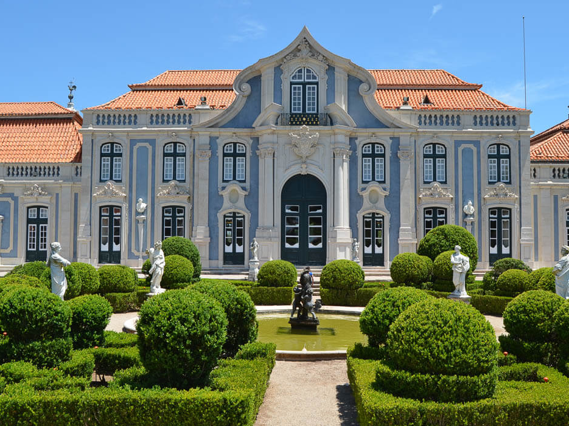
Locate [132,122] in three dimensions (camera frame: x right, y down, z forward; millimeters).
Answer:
(-8078, -4836, 28867)

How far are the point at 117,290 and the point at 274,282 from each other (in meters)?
5.82

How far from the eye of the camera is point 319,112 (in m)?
28.6

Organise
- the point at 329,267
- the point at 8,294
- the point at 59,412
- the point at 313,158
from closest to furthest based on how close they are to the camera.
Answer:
1. the point at 59,412
2. the point at 8,294
3. the point at 329,267
4. the point at 313,158

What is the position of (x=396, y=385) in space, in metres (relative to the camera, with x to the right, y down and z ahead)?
(1.50, 2.32, 7.30)

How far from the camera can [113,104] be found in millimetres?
29527

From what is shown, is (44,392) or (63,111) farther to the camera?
(63,111)

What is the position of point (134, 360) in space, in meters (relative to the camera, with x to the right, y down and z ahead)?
(-2.63, 2.57, 9.50)

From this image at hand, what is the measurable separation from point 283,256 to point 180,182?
676 centimetres

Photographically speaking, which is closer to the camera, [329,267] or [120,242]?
[329,267]

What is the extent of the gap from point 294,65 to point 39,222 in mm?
16183

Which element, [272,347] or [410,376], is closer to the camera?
[410,376]

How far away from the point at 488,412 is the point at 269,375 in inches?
167

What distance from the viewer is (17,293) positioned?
9169 millimetres

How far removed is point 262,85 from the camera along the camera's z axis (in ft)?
94.7

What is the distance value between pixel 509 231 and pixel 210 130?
16.6 m

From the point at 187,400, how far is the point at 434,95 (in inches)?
1085

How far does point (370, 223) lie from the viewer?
93.7ft

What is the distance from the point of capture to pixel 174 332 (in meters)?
7.54

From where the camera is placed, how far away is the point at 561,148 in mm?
29847

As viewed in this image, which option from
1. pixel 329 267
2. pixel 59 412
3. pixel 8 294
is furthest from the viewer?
pixel 329 267

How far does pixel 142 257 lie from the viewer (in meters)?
28.6

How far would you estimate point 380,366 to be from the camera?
25.4ft
